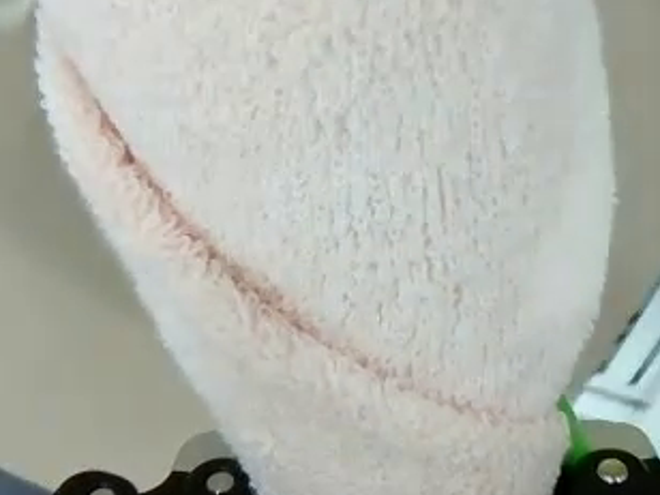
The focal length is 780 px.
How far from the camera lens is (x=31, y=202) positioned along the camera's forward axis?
14.68 inches

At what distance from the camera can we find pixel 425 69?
0.238 feet

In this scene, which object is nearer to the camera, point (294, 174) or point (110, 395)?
point (294, 174)

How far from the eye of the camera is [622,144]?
0.319m

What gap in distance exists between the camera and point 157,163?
0.080 m

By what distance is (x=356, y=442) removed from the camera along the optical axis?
96 mm

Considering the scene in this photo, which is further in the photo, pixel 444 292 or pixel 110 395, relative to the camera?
pixel 110 395

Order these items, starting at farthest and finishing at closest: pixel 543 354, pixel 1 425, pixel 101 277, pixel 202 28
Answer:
pixel 1 425
pixel 101 277
pixel 543 354
pixel 202 28

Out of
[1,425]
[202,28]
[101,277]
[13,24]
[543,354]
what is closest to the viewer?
[202,28]

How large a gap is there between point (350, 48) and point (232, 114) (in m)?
0.013

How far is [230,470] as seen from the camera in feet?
0.367

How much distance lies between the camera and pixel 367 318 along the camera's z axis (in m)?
0.088

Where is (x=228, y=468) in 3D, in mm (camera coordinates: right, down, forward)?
(-15, 33, 112)

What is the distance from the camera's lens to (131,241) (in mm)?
86

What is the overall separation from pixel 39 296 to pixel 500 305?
0.359 m

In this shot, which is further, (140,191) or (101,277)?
(101,277)

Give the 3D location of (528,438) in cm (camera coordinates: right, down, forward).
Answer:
(2.6, 2.6, 10.1)

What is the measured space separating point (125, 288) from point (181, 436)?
101 millimetres

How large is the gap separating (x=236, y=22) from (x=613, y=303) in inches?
12.82

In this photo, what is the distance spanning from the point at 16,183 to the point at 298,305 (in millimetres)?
323

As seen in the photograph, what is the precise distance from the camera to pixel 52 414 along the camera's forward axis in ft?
1.458

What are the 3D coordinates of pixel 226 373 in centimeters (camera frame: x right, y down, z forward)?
(-1.3, 1.5, 9.3)
